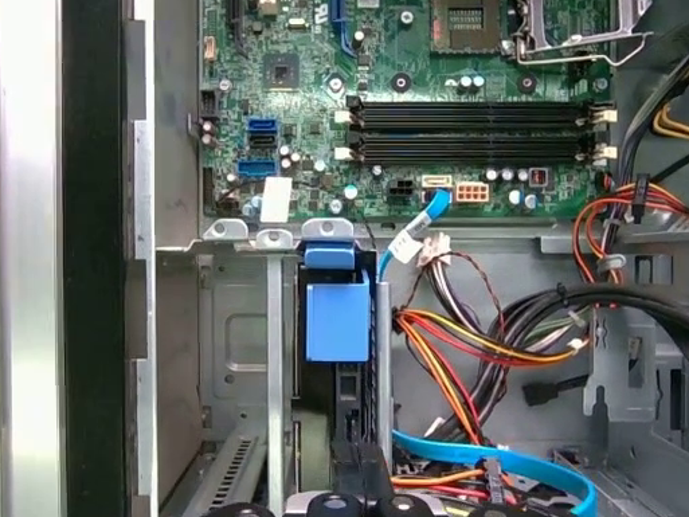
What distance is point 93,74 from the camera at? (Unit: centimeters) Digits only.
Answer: 16.4
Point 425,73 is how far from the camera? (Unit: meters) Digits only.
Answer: 0.328
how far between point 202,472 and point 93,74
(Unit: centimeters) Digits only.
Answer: 21.5
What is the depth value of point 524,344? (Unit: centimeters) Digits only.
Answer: 32.4
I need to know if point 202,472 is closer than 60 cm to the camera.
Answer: Yes.
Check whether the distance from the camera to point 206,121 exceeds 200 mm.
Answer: Yes.
